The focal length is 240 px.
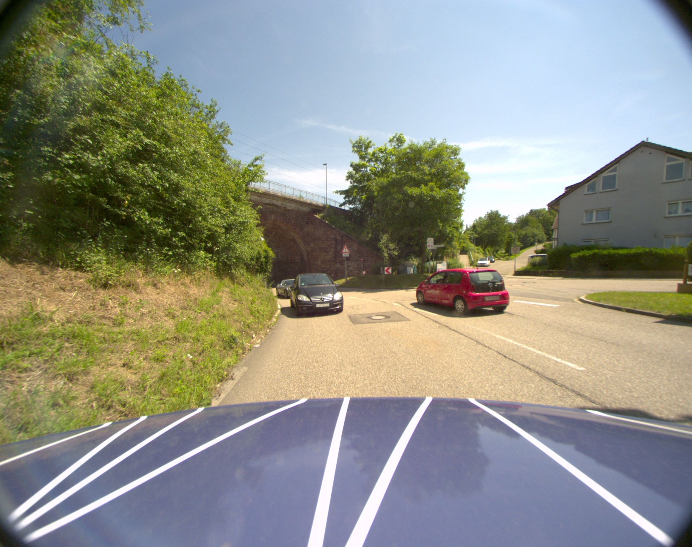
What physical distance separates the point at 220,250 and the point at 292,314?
3.79 metres

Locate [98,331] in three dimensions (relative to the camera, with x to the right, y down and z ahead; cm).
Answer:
(-335, 75, 327)

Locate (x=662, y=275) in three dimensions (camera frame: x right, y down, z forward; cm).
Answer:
(2234, -7, 1723)

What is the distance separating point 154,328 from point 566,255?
29.4m

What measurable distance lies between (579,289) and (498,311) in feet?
37.6

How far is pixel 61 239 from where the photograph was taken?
4262 mm

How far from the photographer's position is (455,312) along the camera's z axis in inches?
311

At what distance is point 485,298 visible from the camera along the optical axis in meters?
6.71

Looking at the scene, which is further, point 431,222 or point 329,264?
point 329,264

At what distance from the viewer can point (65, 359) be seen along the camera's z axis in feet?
8.55

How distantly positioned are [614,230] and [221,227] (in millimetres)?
31753

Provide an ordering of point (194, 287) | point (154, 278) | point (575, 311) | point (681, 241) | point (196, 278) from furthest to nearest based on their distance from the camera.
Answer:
1. point (681, 241)
2. point (575, 311)
3. point (196, 278)
4. point (194, 287)
5. point (154, 278)

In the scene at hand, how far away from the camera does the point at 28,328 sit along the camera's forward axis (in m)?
2.60

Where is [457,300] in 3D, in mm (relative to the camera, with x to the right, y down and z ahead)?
(3501, 756, 7724)

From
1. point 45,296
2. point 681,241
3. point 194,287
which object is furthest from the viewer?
point 681,241

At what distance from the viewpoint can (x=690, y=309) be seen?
677 cm

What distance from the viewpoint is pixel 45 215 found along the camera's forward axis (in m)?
4.01

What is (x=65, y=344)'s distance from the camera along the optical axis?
104 inches

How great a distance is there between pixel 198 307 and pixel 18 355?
337 centimetres

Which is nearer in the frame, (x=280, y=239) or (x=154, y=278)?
(x=154, y=278)

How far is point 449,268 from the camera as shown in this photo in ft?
68.4

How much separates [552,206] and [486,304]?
26.8 metres

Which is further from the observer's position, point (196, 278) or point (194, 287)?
point (196, 278)
